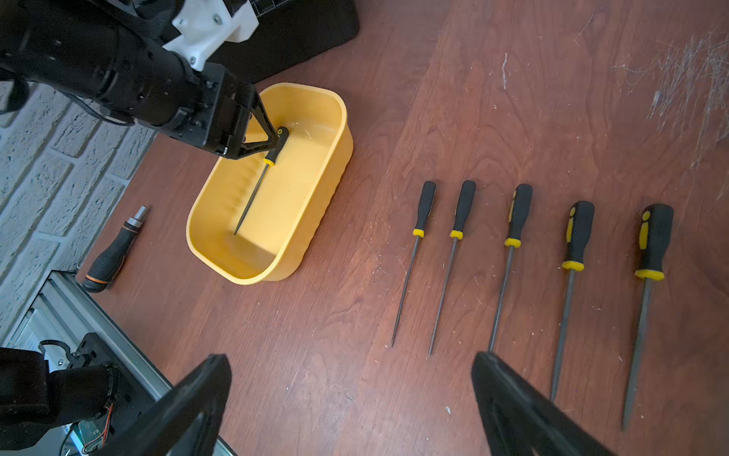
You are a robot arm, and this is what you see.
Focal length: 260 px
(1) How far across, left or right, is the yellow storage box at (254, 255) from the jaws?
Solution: left 14.1 cm
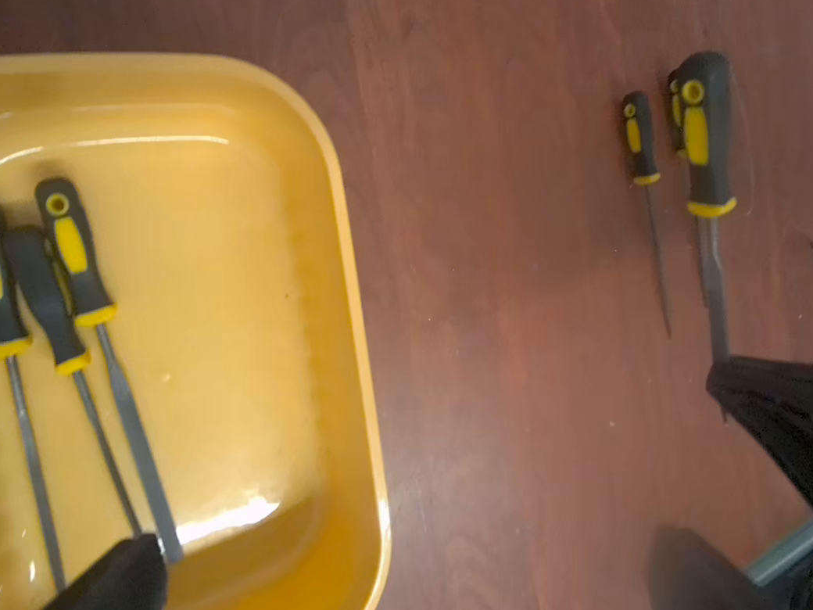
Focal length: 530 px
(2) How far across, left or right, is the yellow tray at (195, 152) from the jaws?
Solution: left 10.9 cm
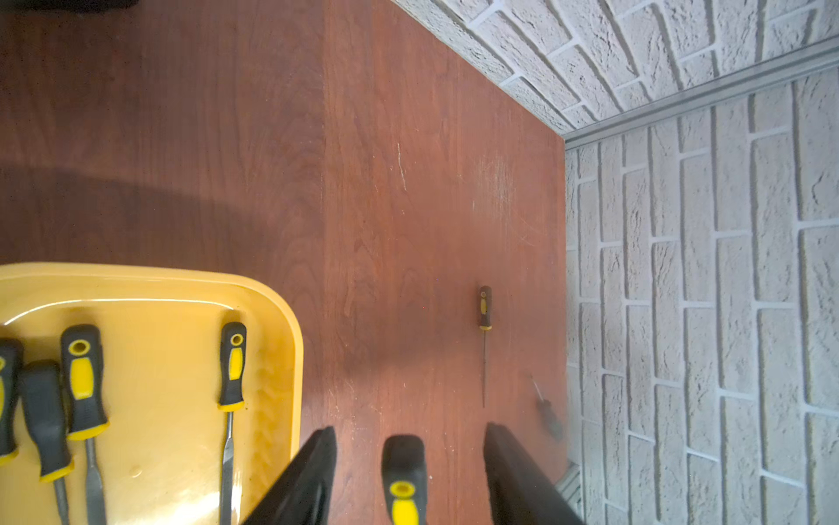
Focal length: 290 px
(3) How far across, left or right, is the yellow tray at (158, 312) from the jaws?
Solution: left 17.7 cm
